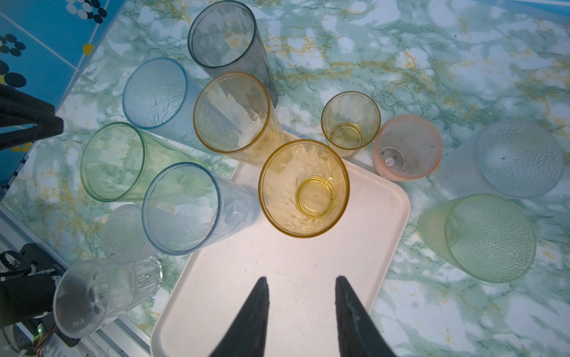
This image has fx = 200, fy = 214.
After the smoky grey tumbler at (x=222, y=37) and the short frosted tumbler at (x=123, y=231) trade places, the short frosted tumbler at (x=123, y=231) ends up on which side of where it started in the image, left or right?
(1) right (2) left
(1) right
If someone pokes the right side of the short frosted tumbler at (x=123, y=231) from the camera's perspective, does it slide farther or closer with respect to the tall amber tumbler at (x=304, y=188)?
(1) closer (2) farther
(2) farther
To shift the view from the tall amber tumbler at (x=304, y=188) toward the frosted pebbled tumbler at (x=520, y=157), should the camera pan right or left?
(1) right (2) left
(1) right
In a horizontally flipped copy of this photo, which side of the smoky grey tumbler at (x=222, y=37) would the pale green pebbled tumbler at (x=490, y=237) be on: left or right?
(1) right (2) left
(2) left
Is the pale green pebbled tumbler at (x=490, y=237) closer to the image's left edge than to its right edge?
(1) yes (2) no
(2) no
